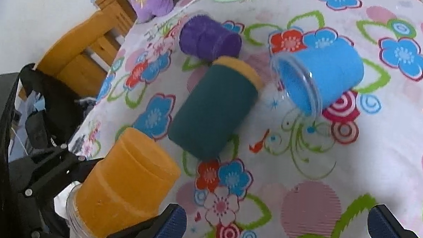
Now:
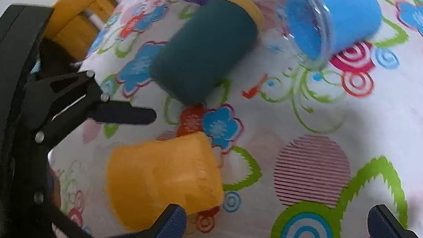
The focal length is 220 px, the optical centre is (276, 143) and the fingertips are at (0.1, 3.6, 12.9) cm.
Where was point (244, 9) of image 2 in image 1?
[243, 75]
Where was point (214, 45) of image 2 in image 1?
[223, 111]
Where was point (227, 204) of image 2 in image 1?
out of view
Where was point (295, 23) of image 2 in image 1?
[288, 81]
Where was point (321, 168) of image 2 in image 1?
[318, 207]
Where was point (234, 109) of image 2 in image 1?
[244, 163]
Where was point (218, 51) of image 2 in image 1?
[226, 116]
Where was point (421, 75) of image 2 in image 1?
[401, 115]
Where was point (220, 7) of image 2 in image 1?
[223, 75]
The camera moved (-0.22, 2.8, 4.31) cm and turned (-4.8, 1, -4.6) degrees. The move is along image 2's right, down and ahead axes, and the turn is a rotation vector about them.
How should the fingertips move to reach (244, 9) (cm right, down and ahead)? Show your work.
Match in image 1: (243, 75)
Lens distortion: too large to triangulate
Estimated depth ≈ 16.7 cm
Right of the camera ≈ -2.9 cm
Down from the camera ≈ -11.9 cm
Offset = (right, down, depth) − fingertips = (-2.9, -11.9, 16.7) − (0.1, 3.6, 12.9) = (-3.0, -15.5, 3.8) cm
Would the fingertips close on that exact spot? no
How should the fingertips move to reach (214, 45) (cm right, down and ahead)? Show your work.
Match in image 1: (223, 111)
Lens distortion: too large to triangulate
Estimated depth ≈ 16.5 cm
Right of the camera ≈ -5.1 cm
Down from the camera ≈ -8.2 cm
Offset = (right, down, depth) − fingertips = (-5.1, -8.2, 16.5) − (0.1, 3.6, 12.9) = (-5.2, -11.8, 3.6) cm
Would the fingertips close on that exact spot? no
